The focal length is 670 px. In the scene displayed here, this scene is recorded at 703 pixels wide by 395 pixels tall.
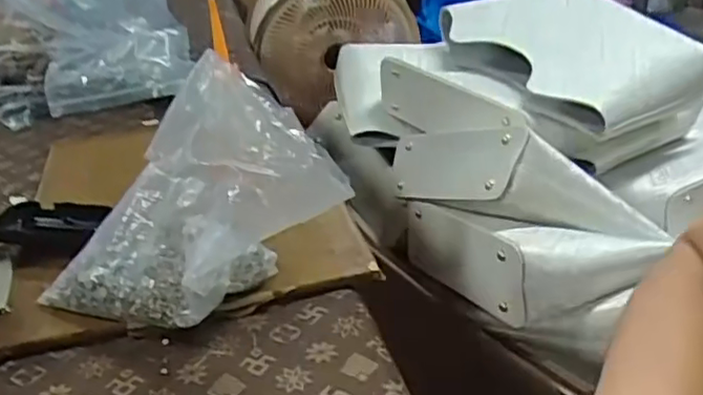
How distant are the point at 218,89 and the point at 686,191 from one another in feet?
1.91

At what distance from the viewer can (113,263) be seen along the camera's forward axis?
0.52 m

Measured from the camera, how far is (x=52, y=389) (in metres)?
0.47

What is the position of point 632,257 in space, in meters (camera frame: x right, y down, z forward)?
(0.286, 0.062, 0.679)

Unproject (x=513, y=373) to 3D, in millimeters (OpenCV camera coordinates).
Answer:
(171, 186, 703)

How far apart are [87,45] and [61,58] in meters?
0.04

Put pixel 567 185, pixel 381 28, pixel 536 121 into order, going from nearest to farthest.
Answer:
pixel 567 185, pixel 536 121, pixel 381 28

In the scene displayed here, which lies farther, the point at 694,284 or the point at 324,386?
the point at 324,386

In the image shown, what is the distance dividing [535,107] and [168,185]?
496 millimetres

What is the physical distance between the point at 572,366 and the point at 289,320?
1.136 feet

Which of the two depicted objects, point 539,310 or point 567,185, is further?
point 567,185

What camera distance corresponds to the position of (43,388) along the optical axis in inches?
18.60

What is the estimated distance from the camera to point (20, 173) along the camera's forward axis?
2.537 ft

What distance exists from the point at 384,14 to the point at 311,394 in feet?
2.97

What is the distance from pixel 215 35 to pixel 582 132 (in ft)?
1.48

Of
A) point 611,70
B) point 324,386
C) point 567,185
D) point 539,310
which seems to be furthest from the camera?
point 611,70

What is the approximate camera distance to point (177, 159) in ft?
1.64

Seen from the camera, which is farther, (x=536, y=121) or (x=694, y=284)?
(x=536, y=121)

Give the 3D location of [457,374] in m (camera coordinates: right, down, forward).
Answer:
(0.113, 0.188, 0.707)

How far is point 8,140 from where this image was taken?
862mm

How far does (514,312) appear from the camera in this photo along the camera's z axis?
675 millimetres

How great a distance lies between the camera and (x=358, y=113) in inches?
40.69

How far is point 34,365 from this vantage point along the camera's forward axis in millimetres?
494
